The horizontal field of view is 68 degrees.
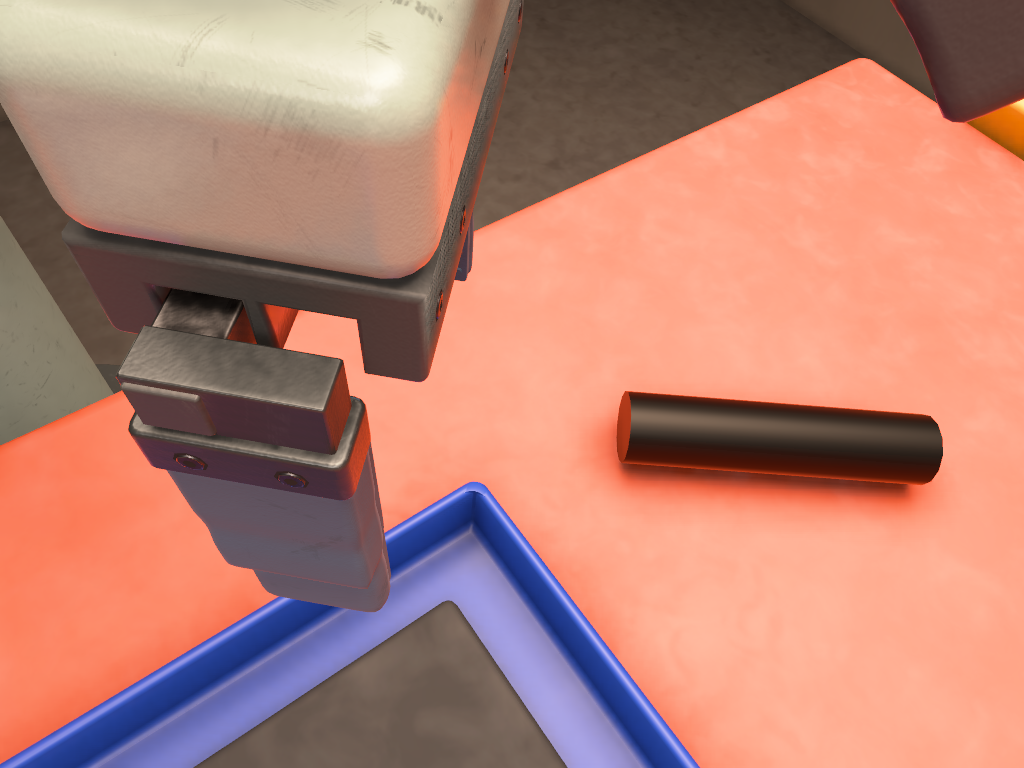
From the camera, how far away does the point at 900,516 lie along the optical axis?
0.556 m

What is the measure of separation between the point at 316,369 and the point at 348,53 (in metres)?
0.041

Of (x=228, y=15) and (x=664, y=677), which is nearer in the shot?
(x=228, y=15)

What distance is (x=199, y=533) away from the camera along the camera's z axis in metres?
0.508

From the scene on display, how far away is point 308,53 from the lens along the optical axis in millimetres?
76

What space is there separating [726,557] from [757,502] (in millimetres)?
52

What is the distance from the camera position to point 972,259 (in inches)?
28.15

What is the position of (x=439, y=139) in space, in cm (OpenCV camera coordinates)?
(-0.8, -2.7, 8.4)

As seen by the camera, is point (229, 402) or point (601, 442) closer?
point (229, 402)

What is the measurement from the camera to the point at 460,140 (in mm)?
99

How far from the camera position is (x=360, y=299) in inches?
3.92

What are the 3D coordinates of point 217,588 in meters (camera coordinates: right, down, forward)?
(-0.188, 0.130, 0.488)

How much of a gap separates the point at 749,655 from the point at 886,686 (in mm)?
88

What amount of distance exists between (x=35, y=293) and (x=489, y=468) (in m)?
0.707

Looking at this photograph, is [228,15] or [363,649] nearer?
[228,15]

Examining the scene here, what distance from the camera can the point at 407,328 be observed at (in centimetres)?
10.3

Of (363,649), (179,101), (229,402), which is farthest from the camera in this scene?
(363,649)

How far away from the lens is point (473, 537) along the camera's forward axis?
51.5 cm

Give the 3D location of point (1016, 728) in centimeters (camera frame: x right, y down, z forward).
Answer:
(31.5, 21.5, 47.8)

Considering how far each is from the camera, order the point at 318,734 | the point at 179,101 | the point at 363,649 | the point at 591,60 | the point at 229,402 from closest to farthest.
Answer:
the point at 179,101, the point at 229,402, the point at 318,734, the point at 363,649, the point at 591,60

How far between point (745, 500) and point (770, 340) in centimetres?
15.6

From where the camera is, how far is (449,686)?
1.466 feet

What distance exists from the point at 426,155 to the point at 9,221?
6.334 ft
